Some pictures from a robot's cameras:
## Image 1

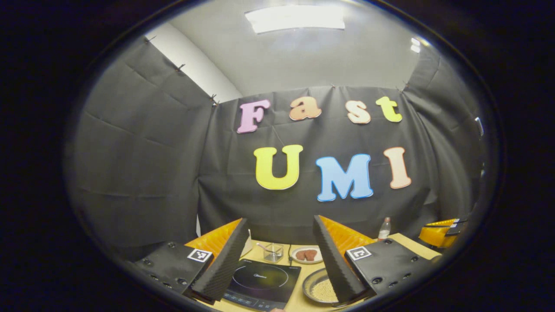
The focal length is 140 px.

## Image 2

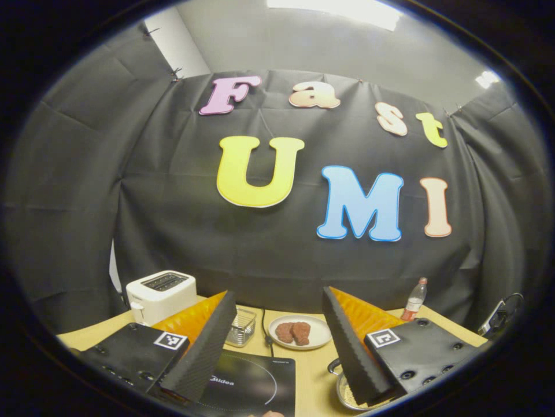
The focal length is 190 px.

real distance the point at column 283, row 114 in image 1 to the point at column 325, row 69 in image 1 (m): 2.009
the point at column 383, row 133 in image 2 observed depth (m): 0.729
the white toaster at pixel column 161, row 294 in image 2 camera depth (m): 0.350
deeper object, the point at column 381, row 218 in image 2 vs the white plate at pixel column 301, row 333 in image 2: point at column 381, row 218 in image 2
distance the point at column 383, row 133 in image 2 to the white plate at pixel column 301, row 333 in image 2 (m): 1.004
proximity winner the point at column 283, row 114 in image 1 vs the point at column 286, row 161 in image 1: point at column 286, row 161 in image 1
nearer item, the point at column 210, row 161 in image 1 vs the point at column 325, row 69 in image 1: point at column 210, row 161 in image 1
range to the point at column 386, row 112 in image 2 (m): 0.753
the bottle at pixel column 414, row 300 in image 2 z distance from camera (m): 0.438
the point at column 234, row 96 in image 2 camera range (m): 0.823
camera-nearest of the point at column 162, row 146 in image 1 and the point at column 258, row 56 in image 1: point at column 162, row 146 in image 1
